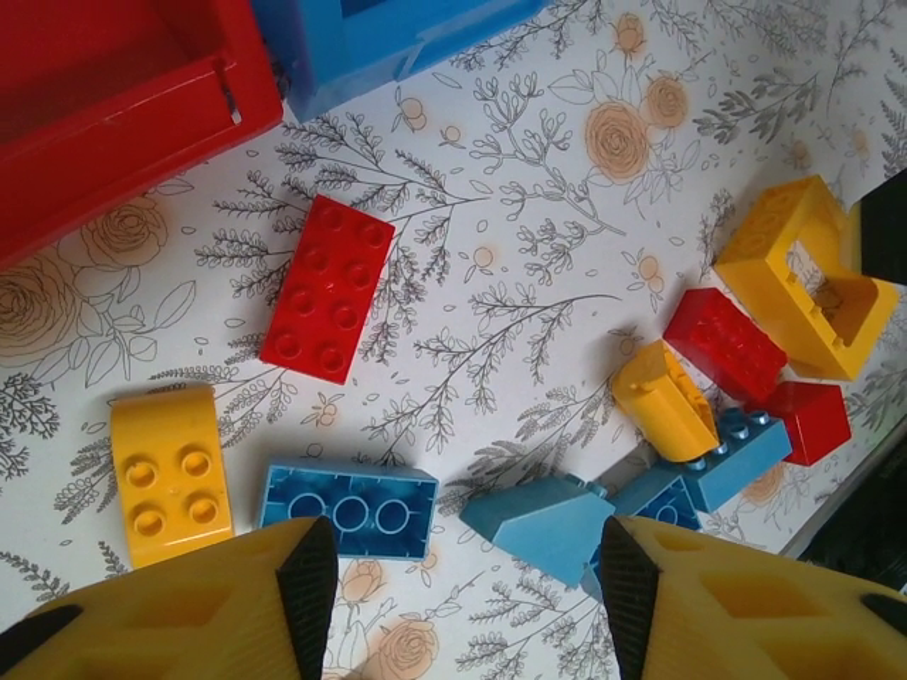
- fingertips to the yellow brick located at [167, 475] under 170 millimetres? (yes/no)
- yes
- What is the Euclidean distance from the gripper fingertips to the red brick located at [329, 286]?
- around 128 millimetres
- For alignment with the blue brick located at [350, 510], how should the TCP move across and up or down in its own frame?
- left by 42 millimetres, down by 74 millimetres
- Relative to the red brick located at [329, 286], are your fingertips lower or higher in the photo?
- lower
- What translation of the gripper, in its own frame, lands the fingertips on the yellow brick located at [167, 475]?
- left by 97 millimetres, down by 46 millimetres, forward by 73 millimetres
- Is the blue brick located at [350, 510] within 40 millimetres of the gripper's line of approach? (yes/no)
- no
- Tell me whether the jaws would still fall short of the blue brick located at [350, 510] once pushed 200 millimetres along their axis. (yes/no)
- no
